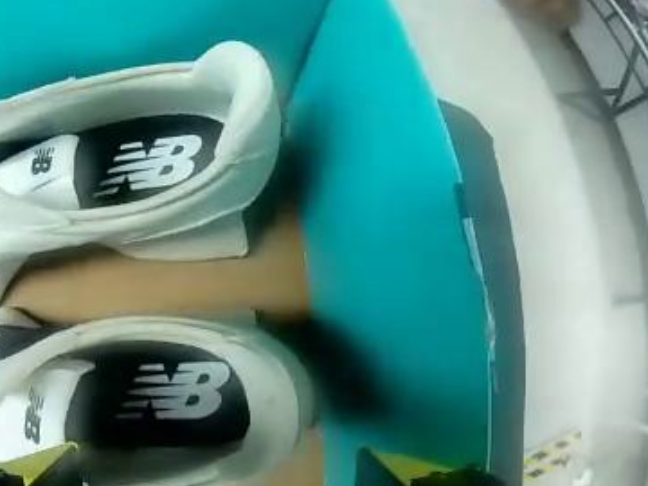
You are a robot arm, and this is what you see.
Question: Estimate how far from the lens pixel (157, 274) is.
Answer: about 8.4in

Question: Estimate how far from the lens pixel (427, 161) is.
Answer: about 4.5in

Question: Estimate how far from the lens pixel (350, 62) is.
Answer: about 5.9in

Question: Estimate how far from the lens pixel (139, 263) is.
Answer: about 8.3in

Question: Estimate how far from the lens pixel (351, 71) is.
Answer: about 5.9in

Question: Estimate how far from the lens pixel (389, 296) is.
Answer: about 5.6in

